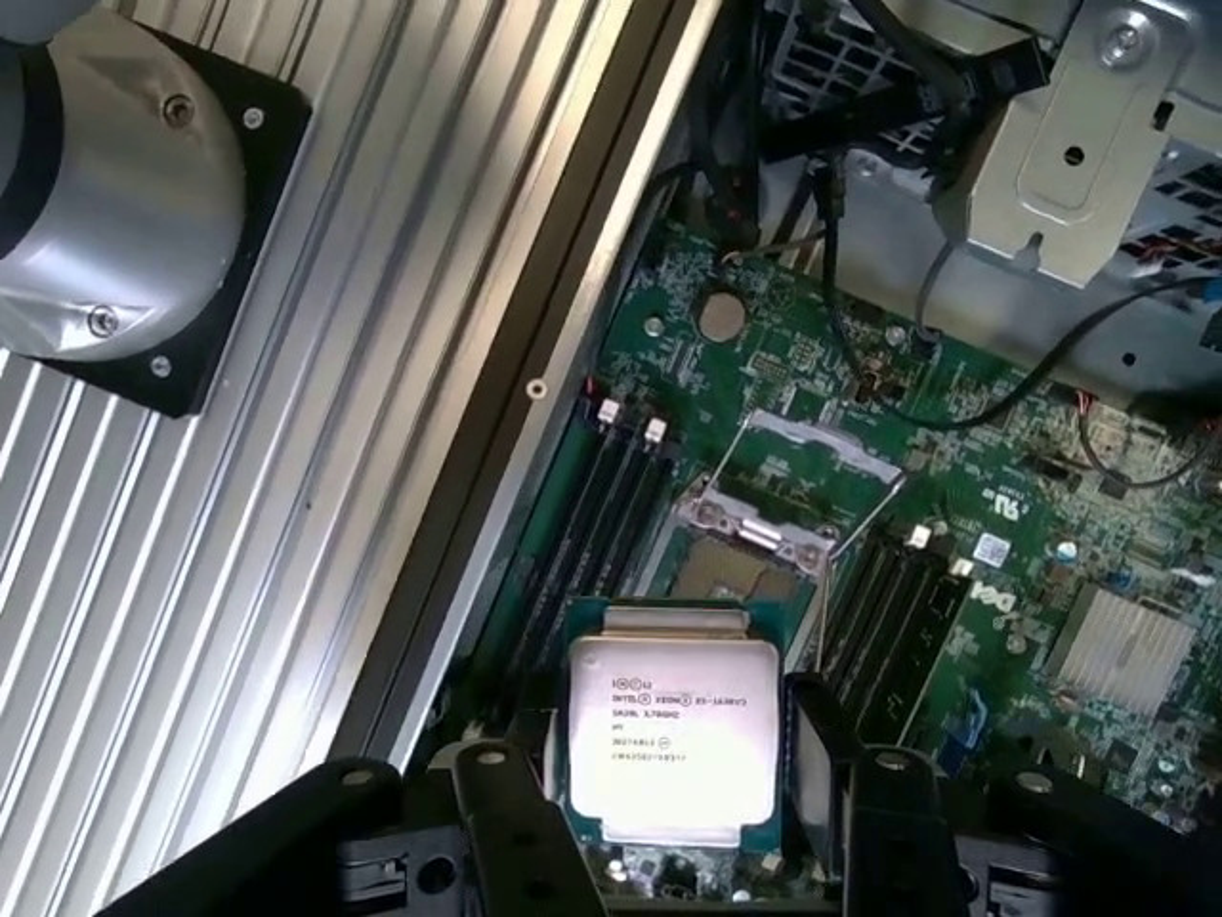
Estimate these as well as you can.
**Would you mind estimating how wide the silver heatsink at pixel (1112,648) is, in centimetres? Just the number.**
4.6

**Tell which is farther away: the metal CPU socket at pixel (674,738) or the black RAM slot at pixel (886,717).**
black RAM slot

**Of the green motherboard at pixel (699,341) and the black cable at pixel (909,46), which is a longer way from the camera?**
green motherboard

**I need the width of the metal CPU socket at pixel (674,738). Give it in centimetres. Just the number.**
3.8

